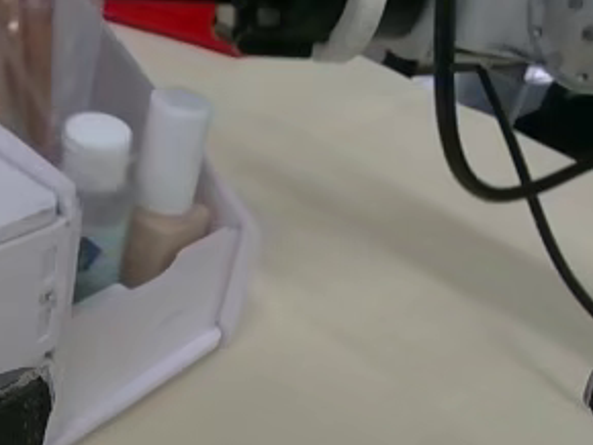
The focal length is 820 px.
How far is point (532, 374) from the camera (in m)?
0.42
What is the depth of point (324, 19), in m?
0.28
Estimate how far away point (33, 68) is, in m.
0.28
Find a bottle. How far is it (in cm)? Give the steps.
Position in the image: (172, 221)
Edges: (162, 273), (190, 93)
Span in the image = sqrt((190 - 162)^2 + (273 - 93)^2) = 182 px
Physical span: about 7.0 cm
Distance from the camera = focal length * physical span / span in the image = 820 * 7.0 / 182 = 31.5 cm
